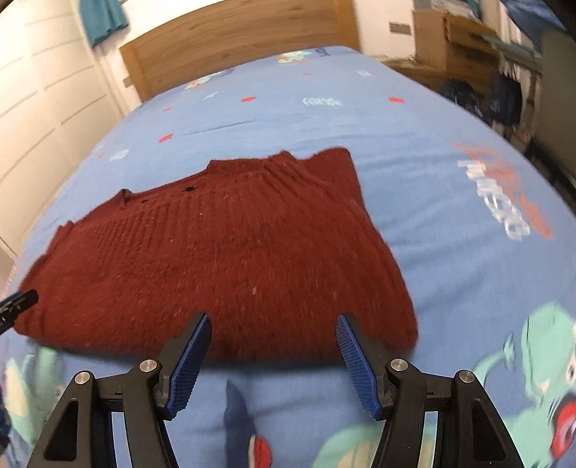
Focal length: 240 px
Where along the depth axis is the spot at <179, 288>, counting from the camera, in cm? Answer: 16.9 cm.
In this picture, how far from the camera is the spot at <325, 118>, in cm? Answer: 41.4 cm.
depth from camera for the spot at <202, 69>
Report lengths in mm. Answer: 1271 mm.
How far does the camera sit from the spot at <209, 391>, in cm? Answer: 13.6 cm.
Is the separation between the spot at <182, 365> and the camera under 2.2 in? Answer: Nope.
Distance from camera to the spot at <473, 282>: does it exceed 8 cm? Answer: Yep.
